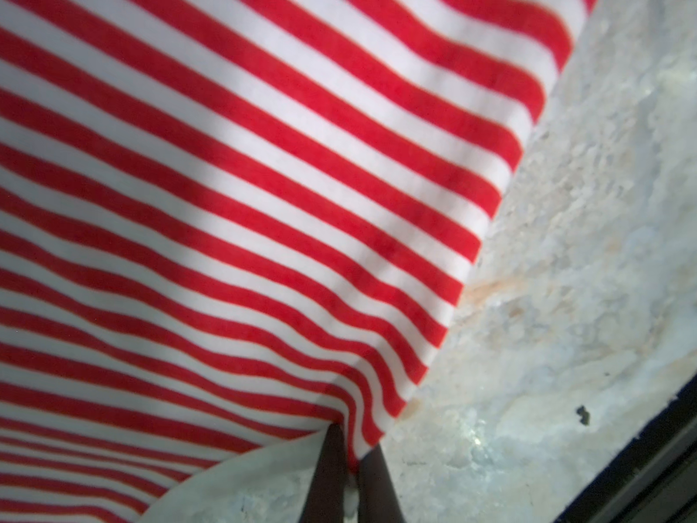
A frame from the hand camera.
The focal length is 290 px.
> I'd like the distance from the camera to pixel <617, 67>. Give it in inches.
Depth: 2.6 inches.
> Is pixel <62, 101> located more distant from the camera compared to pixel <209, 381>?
No
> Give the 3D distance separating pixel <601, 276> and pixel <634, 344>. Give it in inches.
It comes to 1.2 inches.
